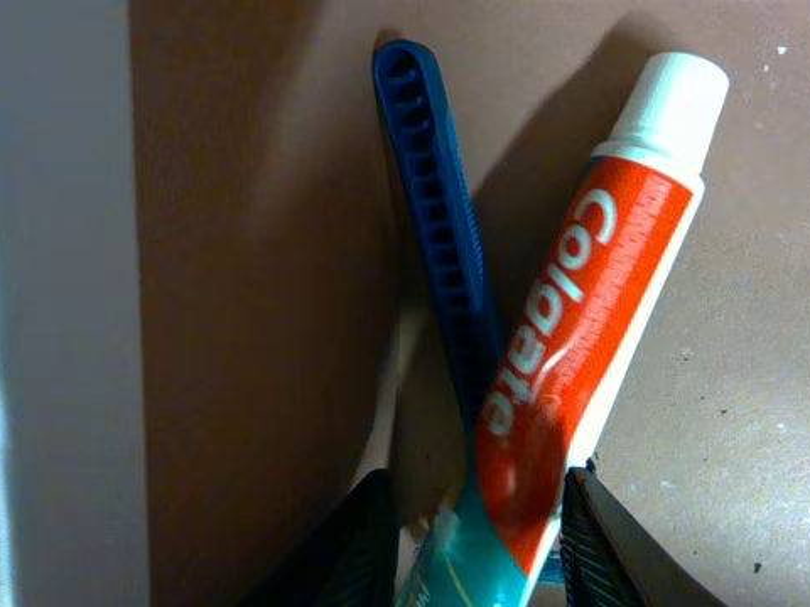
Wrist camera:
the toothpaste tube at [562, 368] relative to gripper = Right: 0.6 inches, up: 0.8 inches and forward: 0.3 inches
